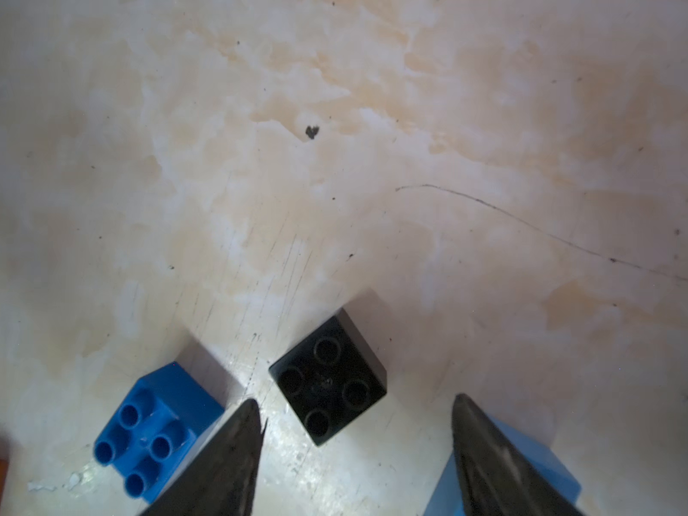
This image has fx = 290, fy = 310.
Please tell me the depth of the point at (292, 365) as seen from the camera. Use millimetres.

About 104 millimetres.

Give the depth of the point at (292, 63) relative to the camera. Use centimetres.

Its depth is about 12.9 centimetres.

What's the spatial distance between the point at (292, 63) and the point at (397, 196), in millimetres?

Around 74 millimetres, point to point.

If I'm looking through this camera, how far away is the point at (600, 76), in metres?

Estimated at 0.110 metres.

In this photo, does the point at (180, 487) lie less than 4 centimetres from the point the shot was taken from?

No.

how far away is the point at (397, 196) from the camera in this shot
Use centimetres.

It's about 12.1 centimetres away.

